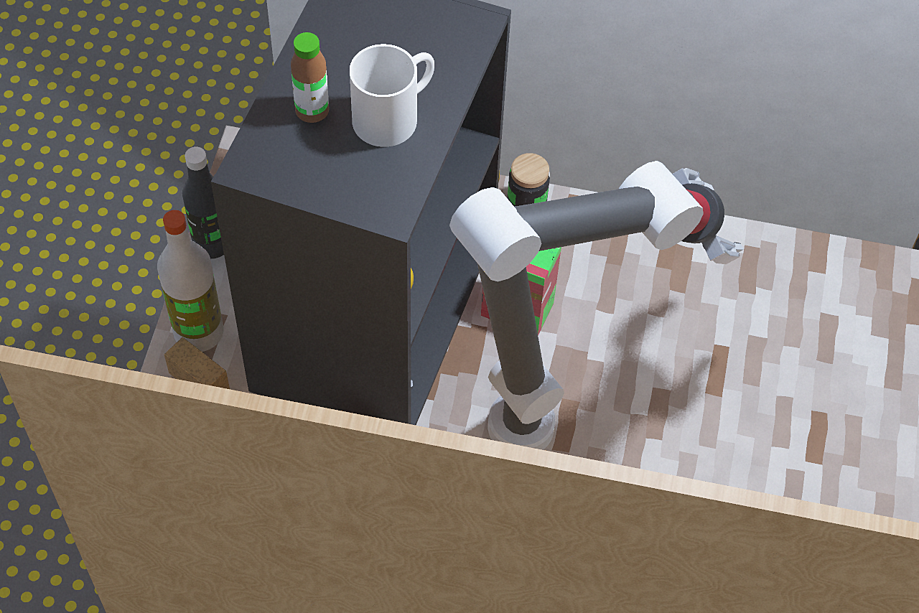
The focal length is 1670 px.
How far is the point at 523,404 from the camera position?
7.535 feet

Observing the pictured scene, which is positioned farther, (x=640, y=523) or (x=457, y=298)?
(x=457, y=298)

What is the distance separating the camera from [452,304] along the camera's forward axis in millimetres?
2547

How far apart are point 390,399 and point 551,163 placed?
0.925m

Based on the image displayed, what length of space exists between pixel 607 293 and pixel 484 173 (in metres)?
0.336

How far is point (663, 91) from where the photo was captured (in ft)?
9.462

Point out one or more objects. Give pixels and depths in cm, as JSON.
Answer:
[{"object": "mug", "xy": [386, 78], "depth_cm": 205.6}, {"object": "box", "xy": [194, 365], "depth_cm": 242.8}]

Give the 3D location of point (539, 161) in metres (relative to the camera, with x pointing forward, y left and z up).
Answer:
(2.561, -0.123, 0.222)

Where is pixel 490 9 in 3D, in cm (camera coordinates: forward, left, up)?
(216.5, -4.1, 38.6)

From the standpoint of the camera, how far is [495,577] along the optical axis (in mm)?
2149

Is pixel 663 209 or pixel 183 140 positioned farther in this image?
pixel 183 140

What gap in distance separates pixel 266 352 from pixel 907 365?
38.05 inches

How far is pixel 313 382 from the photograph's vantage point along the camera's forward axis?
7.793 feet

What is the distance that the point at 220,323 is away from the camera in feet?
8.173

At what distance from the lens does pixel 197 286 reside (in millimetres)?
2357

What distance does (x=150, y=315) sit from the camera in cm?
359.6

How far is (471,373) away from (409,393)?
8.15 inches
